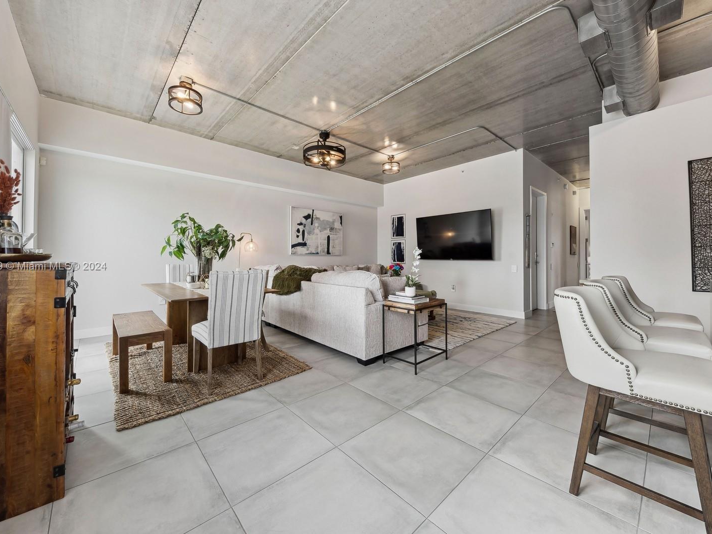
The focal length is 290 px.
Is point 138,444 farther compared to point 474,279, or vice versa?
point 474,279

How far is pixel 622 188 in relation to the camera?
3509 mm

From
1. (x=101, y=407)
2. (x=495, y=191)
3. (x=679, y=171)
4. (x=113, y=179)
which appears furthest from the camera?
(x=495, y=191)

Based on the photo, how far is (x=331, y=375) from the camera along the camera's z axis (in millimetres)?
2753

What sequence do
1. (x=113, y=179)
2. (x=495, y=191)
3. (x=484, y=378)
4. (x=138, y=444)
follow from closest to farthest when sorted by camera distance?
(x=138, y=444) → (x=484, y=378) → (x=113, y=179) → (x=495, y=191)

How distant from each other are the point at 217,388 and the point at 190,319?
737mm

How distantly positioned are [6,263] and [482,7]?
135 inches

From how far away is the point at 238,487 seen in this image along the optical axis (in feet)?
4.59

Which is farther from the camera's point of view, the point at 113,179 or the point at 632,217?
the point at 113,179

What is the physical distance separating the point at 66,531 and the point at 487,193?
6550mm

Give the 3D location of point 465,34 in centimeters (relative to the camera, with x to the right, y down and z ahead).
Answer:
(97, -207, 266)

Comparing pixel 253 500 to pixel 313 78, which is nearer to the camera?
pixel 253 500

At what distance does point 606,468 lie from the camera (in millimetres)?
1595

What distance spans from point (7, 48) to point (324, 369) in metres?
3.79

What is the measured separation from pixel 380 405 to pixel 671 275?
3.48 metres

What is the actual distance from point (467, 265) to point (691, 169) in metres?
3.47

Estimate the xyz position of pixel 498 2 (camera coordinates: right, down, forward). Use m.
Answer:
(1.10, -2.05, 2.33)

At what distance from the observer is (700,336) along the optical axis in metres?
1.96

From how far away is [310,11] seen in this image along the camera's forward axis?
2.38 meters

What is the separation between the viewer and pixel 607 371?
1.35m

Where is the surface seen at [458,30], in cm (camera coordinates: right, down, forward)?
(89, -207, 261)

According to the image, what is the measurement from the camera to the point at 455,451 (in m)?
1.69

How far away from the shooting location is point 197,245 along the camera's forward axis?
297 centimetres
